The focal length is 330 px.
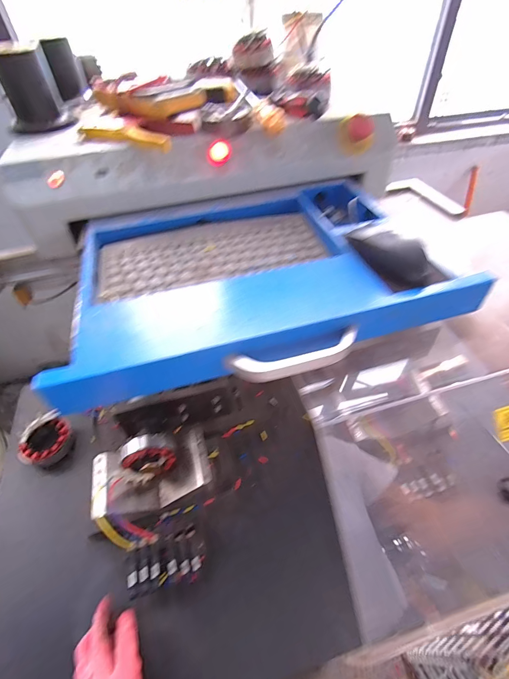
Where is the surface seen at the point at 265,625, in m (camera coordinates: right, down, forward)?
(0.015, 0.395, 0.460)

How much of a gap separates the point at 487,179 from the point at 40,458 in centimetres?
172.2

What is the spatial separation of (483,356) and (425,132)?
0.87 metres

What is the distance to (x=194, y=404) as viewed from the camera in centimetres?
57.7

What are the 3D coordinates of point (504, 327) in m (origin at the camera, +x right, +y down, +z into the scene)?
(0.844, -0.042, 1.130)

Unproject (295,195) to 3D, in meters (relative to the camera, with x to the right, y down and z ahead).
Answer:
(0.064, -0.222, 0.514)

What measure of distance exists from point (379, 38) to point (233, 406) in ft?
4.63

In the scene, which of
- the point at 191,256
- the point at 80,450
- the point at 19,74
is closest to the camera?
the point at 191,256

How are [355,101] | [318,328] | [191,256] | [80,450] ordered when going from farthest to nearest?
1. [355,101]
2. [80,450]
3. [191,256]
4. [318,328]

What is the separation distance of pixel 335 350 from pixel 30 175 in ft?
1.52

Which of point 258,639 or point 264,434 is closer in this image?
point 258,639

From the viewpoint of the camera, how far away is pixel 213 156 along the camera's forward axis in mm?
484

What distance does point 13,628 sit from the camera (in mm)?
463

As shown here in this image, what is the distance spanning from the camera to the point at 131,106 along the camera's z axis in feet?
1.60

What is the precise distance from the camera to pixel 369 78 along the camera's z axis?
1289 mm

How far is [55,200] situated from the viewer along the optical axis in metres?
0.46

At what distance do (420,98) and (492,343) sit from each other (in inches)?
36.50

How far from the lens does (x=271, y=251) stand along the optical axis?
1.467 feet

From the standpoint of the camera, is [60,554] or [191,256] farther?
[60,554]

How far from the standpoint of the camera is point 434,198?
59.4 cm

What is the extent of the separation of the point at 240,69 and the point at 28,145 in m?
0.41

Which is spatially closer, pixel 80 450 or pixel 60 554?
pixel 60 554

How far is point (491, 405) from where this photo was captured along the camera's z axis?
72.6cm
